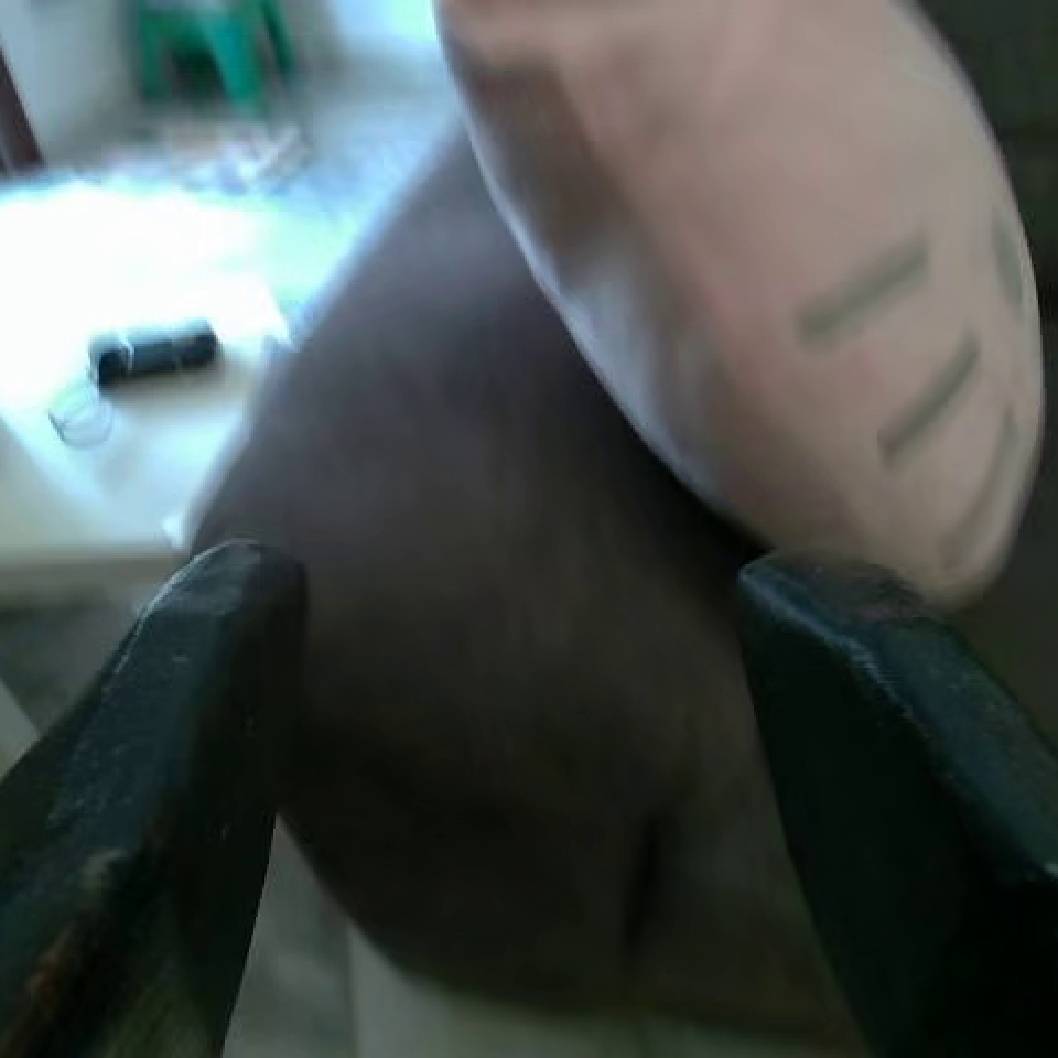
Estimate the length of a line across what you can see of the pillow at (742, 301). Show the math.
Actual span ≈ 22.0 cm
Opposite edges: (549, 301), (1037, 301)
Apparent span = 1037 − 549 = 488 px
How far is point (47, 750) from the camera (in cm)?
6.3
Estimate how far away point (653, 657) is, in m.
0.364
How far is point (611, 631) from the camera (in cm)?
35.7
